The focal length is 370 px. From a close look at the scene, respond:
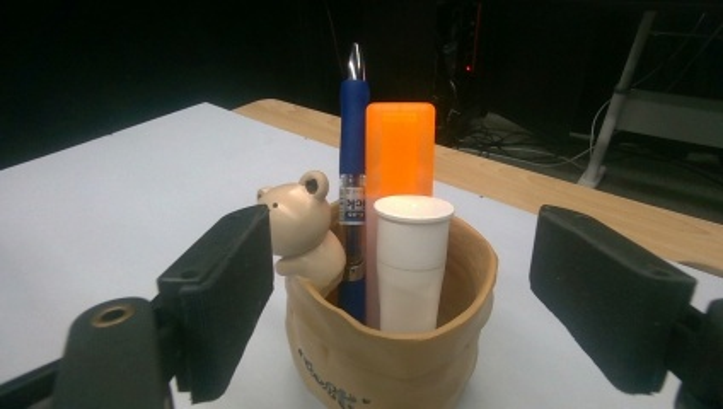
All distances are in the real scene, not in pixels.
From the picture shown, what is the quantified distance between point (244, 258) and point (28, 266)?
26.5cm

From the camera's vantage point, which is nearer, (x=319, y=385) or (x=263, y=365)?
(x=319, y=385)

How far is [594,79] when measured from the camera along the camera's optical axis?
1404 millimetres

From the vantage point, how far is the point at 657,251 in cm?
26.3

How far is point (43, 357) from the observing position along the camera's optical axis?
0.190 meters

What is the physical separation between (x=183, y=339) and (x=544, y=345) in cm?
18.3

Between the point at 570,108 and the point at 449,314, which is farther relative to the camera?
the point at 570,108

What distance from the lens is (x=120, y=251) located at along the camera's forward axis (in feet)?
0.841

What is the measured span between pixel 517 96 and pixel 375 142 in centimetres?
177.2

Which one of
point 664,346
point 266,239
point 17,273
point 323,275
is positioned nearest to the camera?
point 664,346

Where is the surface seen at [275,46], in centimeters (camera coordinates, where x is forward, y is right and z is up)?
(122.3, -28.7, 52.2)

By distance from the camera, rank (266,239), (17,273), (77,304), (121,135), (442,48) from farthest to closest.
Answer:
(442,48) → (121,135) → (17,273) → (77,304) → (266,239)

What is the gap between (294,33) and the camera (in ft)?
4.141

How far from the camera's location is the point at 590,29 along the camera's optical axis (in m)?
1.330

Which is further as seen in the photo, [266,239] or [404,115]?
[404,115]

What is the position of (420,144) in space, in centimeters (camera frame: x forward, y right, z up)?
(13.4, 2.1, 2.2)

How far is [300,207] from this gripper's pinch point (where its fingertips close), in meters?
0.029

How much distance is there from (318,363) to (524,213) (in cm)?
20.4

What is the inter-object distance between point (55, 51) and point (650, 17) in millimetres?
1552

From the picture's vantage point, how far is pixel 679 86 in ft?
4.599

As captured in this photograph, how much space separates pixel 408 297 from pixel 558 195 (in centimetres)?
26.3

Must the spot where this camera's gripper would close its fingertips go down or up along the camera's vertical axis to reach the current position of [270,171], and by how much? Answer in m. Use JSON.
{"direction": "up", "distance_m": 0.037}

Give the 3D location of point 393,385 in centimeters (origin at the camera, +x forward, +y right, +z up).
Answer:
(11.9, 1.0, -5.9)

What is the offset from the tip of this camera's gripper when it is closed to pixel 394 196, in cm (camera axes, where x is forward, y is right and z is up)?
(1.9, 0.3, 0.9)

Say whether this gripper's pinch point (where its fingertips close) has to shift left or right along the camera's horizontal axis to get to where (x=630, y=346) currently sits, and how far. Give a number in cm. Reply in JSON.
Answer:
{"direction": "right", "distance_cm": 3.9}

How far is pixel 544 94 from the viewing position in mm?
1569

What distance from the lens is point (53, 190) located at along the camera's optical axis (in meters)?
0.327
